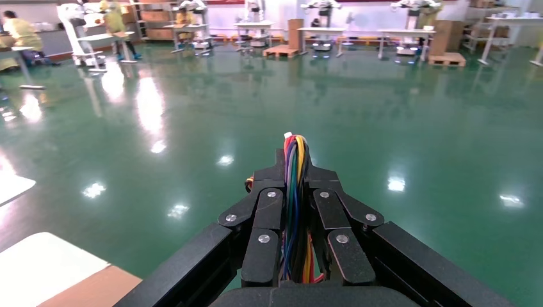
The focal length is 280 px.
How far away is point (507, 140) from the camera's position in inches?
111.92

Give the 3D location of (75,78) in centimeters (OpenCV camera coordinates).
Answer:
(-345.8, -136.5, 482.3)

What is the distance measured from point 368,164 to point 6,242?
8.815 ft

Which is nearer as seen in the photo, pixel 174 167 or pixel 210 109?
pixel 174 167

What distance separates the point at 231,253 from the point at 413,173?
259.0 cm

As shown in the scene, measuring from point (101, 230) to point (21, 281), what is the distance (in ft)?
3.691

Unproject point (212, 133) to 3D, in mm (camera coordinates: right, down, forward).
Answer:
(-667, -246, 3043)

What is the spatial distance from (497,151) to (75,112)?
15.808ft

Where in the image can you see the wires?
[296,192]

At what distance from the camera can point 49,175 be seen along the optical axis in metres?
2.362

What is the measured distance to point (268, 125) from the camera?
3.238 metres

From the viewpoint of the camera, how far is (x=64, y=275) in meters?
0.811

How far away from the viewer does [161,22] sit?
21.923 feet

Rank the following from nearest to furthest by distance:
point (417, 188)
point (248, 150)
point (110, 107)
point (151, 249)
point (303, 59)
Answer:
point (151, 249) < point (417, 188) < point (248, 150) < point (110, 107) < point (303, 59)

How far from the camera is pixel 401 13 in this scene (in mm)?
5919

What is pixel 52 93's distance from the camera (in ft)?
13.717

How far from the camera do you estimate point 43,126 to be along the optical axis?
10.427ft

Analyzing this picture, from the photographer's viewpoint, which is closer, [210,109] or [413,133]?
[413,133]
